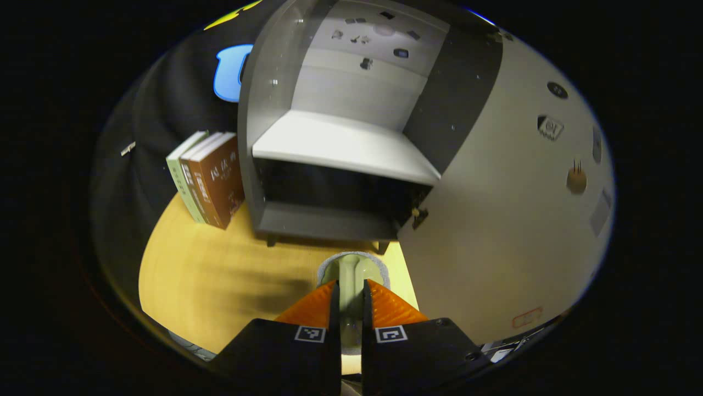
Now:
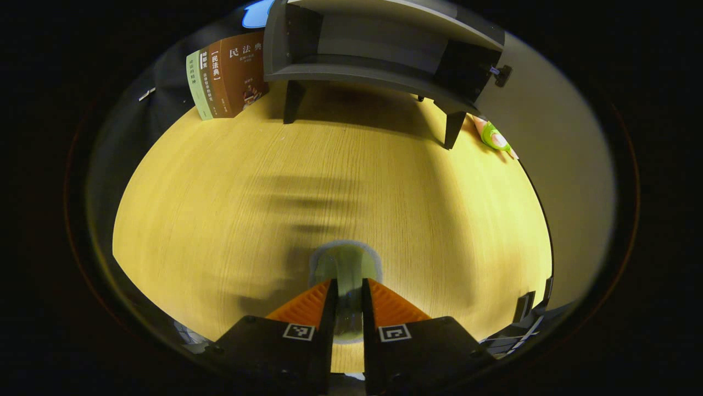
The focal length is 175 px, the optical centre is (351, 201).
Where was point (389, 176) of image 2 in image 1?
hidden
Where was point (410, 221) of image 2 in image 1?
hidden
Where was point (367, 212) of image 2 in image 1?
hidden
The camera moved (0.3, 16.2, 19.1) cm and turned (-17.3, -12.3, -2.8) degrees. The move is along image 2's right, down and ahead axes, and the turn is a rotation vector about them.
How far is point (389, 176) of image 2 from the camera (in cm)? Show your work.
In image 1: hidden, so can't triangulate
Depth by eye ≈ 25.5 cm
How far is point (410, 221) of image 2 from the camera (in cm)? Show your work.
In image 1: hidden, so can't triangulate
Depth by eye ≈ 22.1 cm
